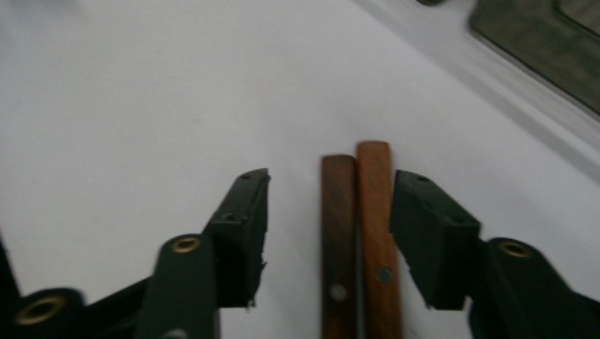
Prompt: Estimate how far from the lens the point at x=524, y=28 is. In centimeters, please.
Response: Approximately 15.3 centimeters

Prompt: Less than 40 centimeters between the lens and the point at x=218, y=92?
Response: Yes

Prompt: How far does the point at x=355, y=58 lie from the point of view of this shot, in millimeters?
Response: Approximately 177 millimeters

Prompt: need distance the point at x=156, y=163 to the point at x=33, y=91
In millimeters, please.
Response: Approximately 105 millimeters

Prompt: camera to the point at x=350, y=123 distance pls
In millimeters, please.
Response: Approximately 159 millimeters

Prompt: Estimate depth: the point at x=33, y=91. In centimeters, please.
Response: Approximately 18.8 centimeters

